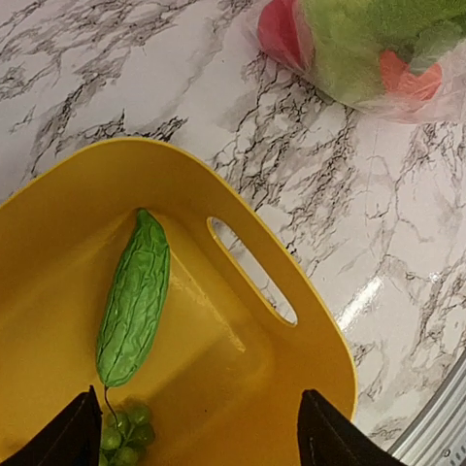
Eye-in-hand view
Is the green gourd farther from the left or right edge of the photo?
right

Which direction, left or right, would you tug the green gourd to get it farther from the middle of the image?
left

